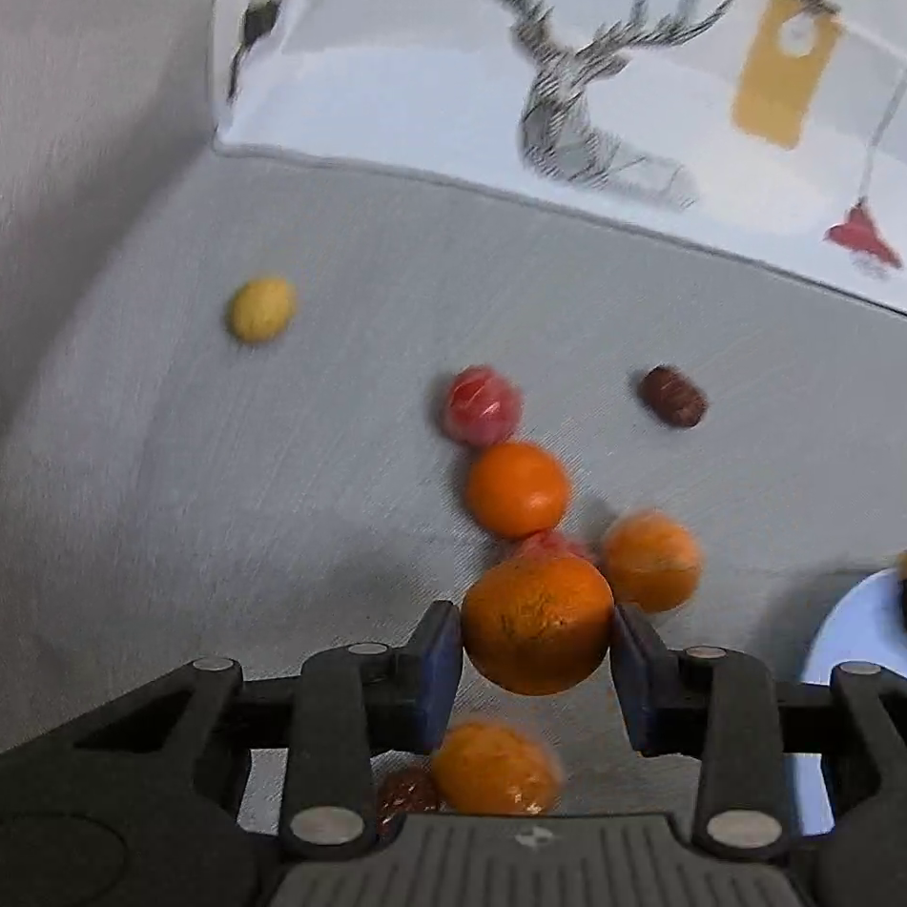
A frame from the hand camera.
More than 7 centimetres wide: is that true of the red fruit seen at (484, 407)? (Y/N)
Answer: N.
